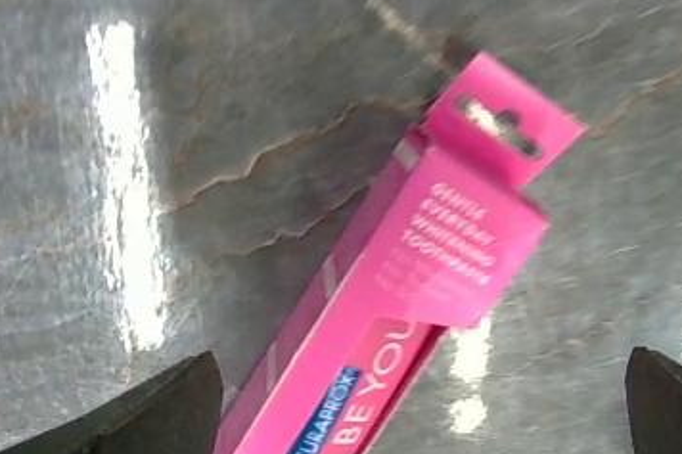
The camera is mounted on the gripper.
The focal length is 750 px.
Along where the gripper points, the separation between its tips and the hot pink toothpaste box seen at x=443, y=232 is 4 cm.
